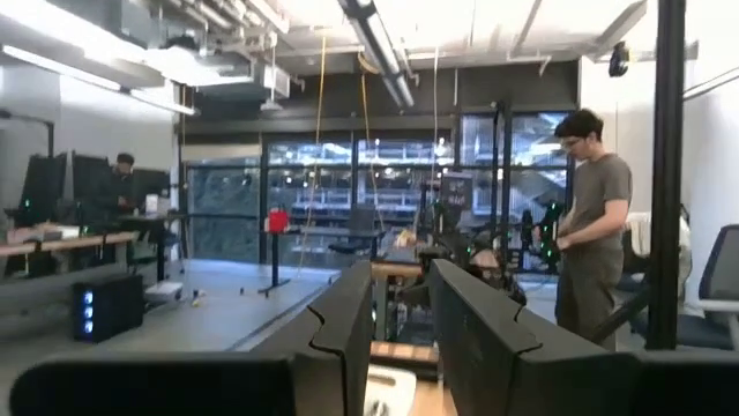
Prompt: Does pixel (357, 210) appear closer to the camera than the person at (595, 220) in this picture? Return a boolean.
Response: False

